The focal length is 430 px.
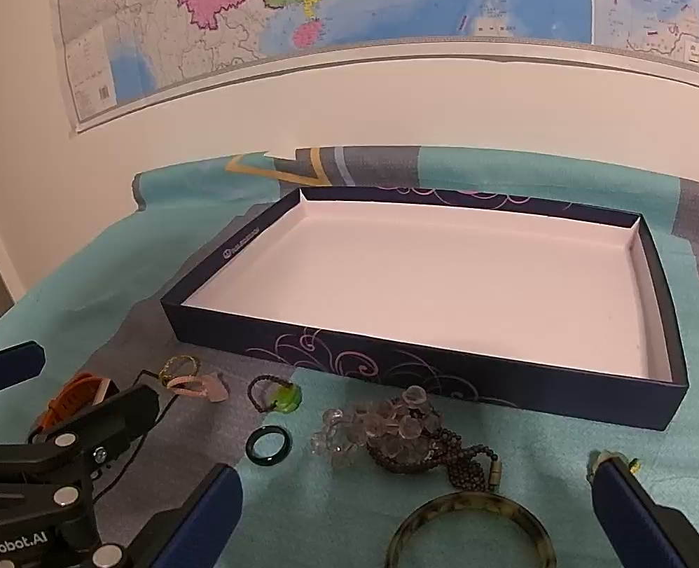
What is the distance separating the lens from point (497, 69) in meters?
0.351

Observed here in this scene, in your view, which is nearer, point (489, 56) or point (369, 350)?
point (369, 350)

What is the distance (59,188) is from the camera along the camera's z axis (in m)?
0.751

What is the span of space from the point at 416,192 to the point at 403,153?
0.088m

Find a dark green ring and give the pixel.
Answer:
[268,446]

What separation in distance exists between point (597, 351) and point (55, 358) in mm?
392

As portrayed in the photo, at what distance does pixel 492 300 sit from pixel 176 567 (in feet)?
0.758

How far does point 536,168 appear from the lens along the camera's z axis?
14.38 inches

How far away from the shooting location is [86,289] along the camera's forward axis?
1.249ft

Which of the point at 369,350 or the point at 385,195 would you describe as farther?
the point at 385,195

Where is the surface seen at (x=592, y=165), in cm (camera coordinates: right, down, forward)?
(21.9, -11.9, 34.4)

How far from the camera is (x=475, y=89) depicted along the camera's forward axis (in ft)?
1.213

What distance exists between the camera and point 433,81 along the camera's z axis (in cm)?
38.4

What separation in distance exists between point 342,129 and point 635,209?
30.9 centimetres

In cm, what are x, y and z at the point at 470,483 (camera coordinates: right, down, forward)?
(4.8, 8.1, 15.6)

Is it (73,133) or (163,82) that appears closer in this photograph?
(163,82)

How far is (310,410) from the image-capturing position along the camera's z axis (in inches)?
8.19

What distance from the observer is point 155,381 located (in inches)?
9.70

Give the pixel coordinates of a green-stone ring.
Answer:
(280, 396)
